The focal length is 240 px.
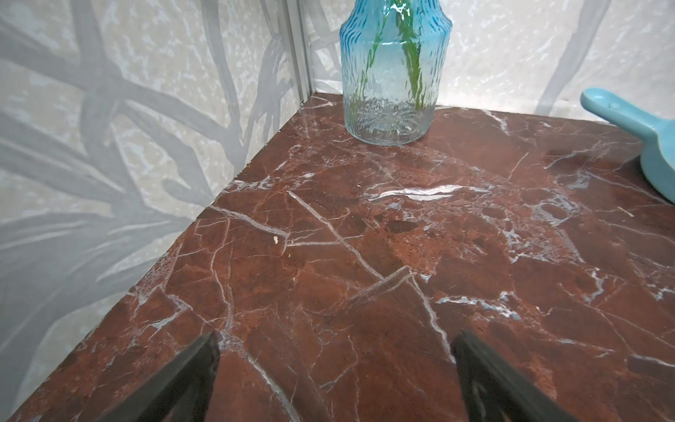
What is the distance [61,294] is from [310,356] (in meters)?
0.230

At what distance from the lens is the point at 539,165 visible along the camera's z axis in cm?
26.3

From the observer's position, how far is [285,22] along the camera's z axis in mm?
382

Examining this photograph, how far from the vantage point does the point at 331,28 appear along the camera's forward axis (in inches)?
15.32

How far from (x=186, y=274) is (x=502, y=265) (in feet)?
0.891

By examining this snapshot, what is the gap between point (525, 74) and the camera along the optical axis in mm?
333

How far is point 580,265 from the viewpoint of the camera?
188 mm

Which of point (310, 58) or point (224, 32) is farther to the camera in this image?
point (310, 58)

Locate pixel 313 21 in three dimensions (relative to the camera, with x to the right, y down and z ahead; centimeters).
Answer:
(-3.7, -29.3, 39.1)

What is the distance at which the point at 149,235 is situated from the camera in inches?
10.44

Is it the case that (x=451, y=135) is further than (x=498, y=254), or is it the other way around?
(x=451, y=135)

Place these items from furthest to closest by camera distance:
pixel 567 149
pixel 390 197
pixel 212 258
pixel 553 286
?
1. pixel 567 149
2. pixel 390 197
3. pixel 212 258
4. pixel 553 286

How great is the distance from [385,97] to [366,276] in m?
0.198

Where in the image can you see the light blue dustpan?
(639, 124)

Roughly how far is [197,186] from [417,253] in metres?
0.280

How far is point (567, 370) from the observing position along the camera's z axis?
146mm

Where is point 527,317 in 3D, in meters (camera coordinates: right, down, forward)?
(0.135, 0.071, 0.167)

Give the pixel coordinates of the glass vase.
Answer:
[394,73]

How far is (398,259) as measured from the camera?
0.669 ft
